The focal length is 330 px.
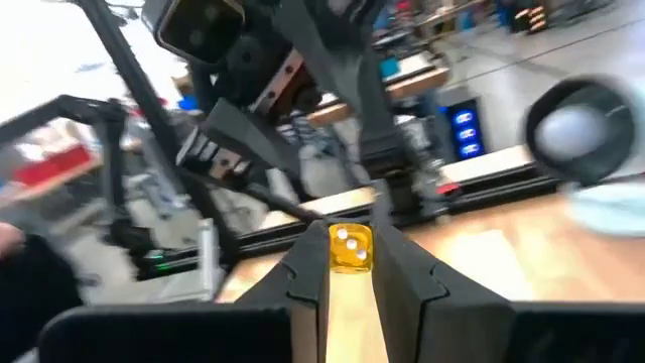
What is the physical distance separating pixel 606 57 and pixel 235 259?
3.661 m

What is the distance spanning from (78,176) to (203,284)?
10.811 feet

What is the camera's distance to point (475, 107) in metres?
2.135

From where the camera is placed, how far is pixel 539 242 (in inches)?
16.02

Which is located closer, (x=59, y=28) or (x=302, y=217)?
(x=302, y=217)

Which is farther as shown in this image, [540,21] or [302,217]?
[540,21]

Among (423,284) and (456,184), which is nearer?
(423,284)

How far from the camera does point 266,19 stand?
0.203 metres

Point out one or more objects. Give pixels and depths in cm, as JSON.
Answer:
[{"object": "small yellow die", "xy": [350, 248], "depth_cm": 9.1}]

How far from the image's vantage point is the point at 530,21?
4175 mm

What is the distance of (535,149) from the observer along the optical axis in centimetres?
37.3

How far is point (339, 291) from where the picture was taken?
467 millimetres

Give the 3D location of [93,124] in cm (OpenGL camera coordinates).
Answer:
(-47.9, 11.7, -68.4)

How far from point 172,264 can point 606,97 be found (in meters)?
0.779

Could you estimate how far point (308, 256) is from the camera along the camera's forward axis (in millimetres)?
77

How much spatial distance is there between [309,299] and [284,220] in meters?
0.653

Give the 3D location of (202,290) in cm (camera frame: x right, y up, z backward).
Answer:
(-21.5, -19.9, -58.8)

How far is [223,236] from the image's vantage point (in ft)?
2.096
